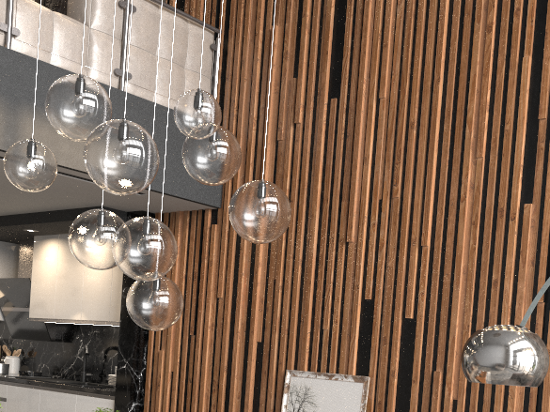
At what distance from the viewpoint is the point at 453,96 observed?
5267mm

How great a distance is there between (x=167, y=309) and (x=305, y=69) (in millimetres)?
3096

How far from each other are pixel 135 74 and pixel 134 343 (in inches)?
82.7

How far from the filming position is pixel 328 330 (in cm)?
557

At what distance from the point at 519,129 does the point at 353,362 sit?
5.85 feet

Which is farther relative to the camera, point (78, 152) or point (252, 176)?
point (252, 176)

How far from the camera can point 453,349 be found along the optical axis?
485 cm

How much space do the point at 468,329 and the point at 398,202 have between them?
100 cm

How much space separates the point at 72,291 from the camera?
781 cm

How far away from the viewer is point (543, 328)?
4.52 metres

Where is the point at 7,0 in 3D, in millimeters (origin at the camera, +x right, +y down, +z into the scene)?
(-1601, -1193, 5517)

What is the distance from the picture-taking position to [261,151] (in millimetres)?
6324

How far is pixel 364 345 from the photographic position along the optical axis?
5350 mm

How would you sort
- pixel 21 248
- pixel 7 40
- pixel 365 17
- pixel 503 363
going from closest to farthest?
pixel 503 363 → pixel 7 40 → pixel 365 17 → pixel 21 248

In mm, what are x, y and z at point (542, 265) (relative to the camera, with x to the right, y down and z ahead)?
(1505, 317, 4581)

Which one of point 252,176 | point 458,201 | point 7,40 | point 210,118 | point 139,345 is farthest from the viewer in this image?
point 139,345

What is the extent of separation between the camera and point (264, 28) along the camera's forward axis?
6.54 m

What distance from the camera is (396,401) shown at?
5.09 meters

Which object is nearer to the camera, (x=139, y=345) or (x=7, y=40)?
(x=7, y=40)

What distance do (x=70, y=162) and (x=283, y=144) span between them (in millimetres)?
1503

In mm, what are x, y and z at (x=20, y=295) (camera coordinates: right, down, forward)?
(-2579, 914, 8582)

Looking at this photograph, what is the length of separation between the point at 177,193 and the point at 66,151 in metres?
0.92
